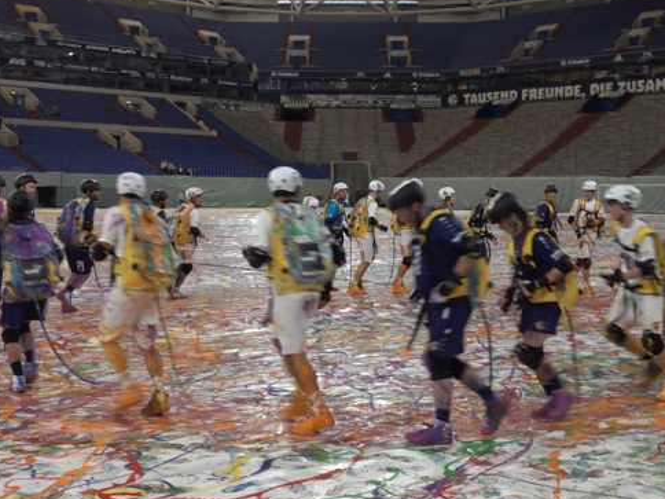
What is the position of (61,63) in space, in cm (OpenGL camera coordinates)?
(-2187, 1495, -6388)

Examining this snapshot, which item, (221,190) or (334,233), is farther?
(221,190)

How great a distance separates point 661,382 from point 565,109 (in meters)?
60.0

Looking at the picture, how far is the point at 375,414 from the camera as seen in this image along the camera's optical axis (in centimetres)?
706

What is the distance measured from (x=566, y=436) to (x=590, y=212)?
10.2 meters

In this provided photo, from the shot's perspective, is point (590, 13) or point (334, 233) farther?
point (590, 13)

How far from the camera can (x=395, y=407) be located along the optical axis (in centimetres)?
730

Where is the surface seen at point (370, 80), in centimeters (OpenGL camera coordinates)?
(345, 1550, -7378)

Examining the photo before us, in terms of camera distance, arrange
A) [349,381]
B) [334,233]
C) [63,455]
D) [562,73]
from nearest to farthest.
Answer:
[63,455] < [349,381] < [334,233] < [562,73]

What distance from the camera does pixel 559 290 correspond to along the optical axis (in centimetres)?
673

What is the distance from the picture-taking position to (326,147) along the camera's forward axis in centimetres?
6923

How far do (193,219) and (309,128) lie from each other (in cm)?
5752

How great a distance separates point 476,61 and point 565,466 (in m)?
69.0

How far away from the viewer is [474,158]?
6289cm

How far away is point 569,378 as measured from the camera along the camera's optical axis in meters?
8.52

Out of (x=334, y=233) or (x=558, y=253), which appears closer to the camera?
(x=558, y=253)

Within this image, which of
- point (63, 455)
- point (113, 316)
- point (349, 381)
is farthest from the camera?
point (349, 381)

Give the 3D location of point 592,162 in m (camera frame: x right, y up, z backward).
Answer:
(18.27, 6.09, -57.13)

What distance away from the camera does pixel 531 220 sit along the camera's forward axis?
703 centimetres

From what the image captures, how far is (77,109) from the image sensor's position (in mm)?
61761

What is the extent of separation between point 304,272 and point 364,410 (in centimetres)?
156

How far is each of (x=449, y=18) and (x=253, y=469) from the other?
76.9 m

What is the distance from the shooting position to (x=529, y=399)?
7.64 m
